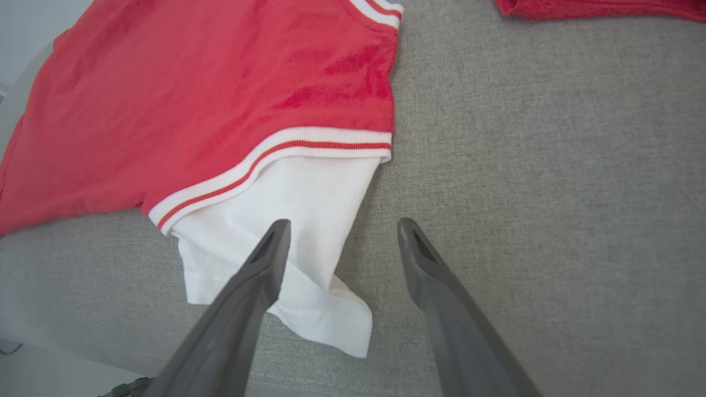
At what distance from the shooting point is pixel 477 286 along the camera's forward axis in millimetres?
117

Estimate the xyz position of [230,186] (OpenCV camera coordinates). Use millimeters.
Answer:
(-67, -6, 152)

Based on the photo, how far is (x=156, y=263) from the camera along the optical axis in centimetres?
17.3

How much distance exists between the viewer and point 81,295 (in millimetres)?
195

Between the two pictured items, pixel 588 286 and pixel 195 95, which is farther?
pixel 195 95

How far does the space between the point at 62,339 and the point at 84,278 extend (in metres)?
0.06

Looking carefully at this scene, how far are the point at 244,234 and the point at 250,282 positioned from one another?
0.07 metres

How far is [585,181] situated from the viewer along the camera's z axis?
4.37 inches

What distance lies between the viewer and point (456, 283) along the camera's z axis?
0.256ft

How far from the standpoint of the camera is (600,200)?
0.355 ft

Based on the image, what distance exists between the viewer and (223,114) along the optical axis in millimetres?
177

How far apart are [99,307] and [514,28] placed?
0.32 m

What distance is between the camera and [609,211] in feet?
0.35

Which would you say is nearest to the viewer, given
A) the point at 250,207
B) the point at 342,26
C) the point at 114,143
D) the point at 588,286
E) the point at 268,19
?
the point at 588,286

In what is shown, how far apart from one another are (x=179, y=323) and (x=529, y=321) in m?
0.19

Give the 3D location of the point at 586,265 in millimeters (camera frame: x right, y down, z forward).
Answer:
(95, 28, 106)

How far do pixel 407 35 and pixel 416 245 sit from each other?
125mm

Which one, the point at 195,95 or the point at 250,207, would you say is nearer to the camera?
the point at 250,207

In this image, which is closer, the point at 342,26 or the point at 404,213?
the point at 404,213

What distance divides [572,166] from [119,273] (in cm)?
27.3

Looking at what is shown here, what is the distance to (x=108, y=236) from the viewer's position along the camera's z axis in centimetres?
19.1

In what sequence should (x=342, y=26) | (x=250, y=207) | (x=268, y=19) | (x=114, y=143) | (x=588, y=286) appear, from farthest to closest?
(x=114, y=143), (x=268, y=19), (x=342, y=26), (x=250, y=207), (x=588, y=286)

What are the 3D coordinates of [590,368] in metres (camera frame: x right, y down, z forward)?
(0.094, 0.067, 0.101)
